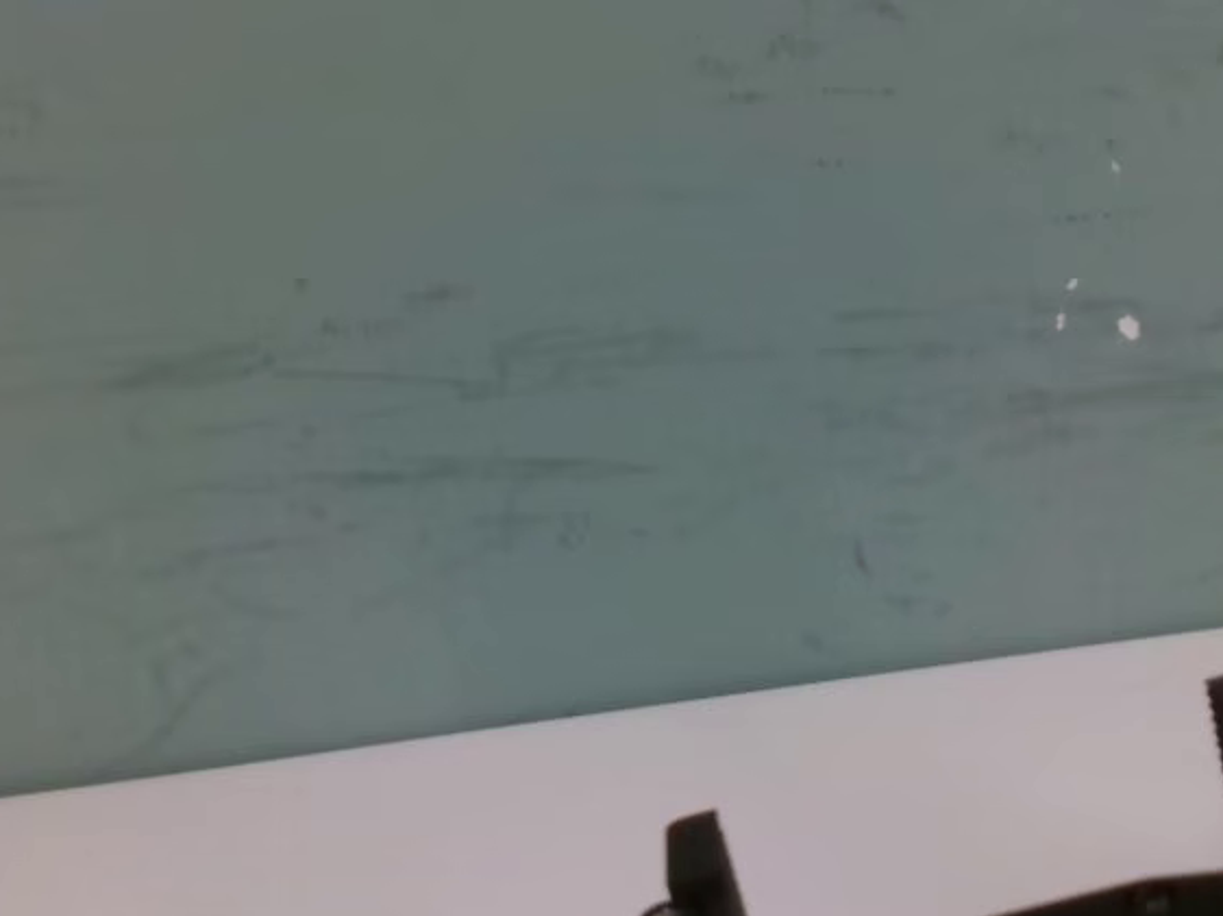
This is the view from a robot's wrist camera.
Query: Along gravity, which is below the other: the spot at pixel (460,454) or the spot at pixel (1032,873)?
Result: The spot at pixel (1032,873).
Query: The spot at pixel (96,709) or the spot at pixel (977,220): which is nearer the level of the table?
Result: The spot at pixel (96,709).
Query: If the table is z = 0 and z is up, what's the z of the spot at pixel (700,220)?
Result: 17.7 cm.
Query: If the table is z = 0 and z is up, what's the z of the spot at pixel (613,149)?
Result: 20.3 cm.
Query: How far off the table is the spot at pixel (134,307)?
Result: 16.7 cm.
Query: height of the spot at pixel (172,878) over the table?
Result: 0.0 cm.
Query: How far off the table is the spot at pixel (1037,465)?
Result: 7.5 cm.
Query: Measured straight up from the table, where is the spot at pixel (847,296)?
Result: 14.6 cm.
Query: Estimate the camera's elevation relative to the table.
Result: 20.3 cm.
